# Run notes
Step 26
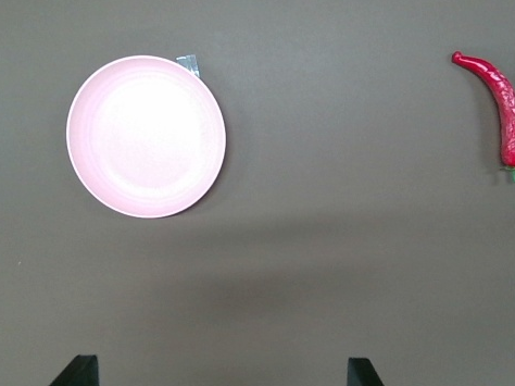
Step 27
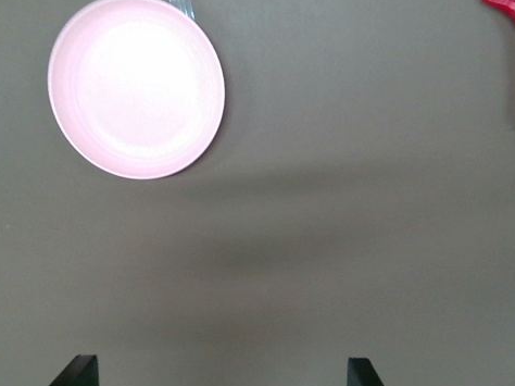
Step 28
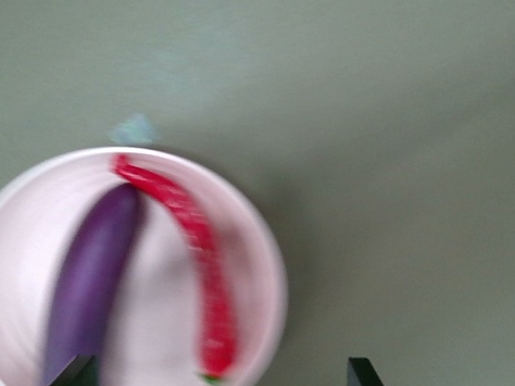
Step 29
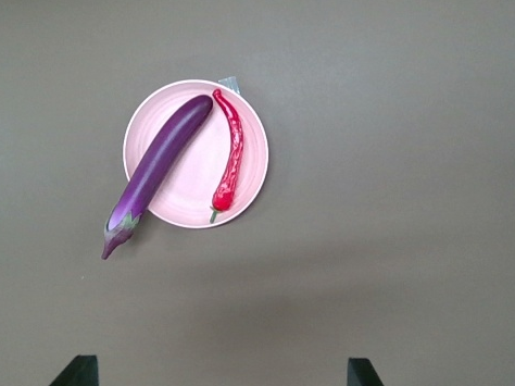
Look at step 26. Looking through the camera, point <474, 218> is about 0.546m away.
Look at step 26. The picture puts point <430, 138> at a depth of 0.533m.
